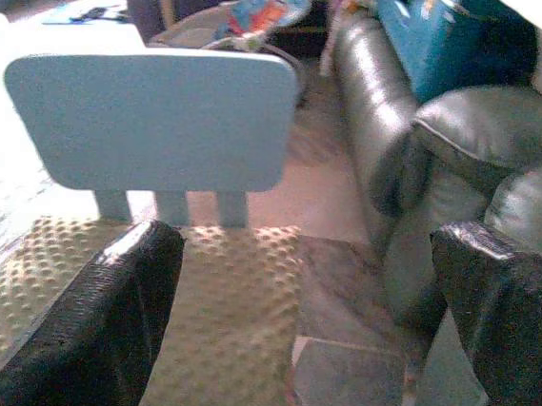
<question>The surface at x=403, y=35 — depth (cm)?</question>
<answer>82.2 centimeters.</answer>
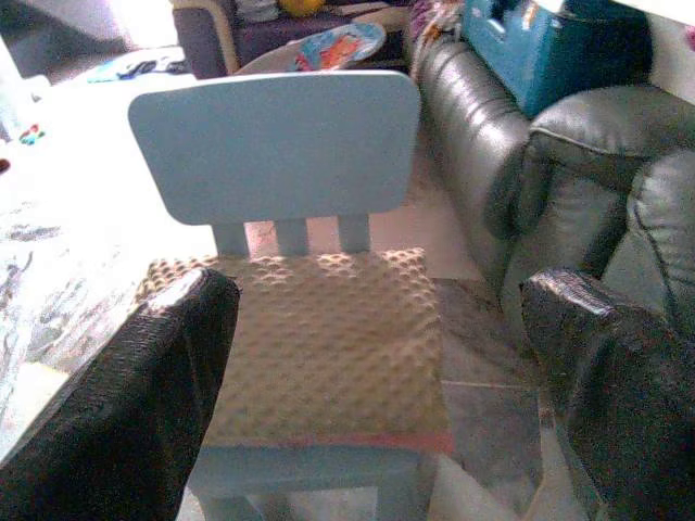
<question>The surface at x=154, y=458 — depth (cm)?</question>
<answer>6.5 centimeters.</answer>
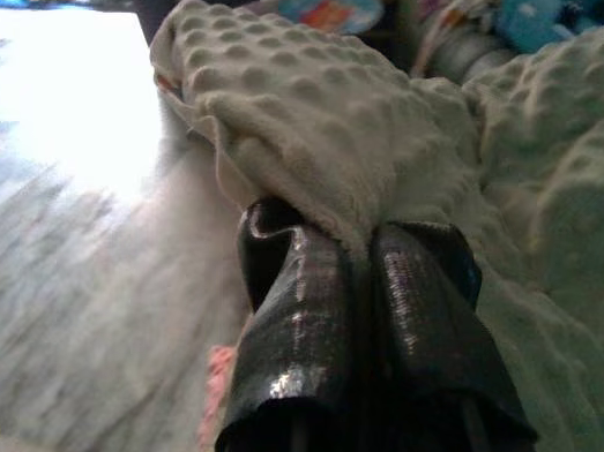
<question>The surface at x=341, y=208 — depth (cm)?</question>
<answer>9.0 centimeters.</answer>
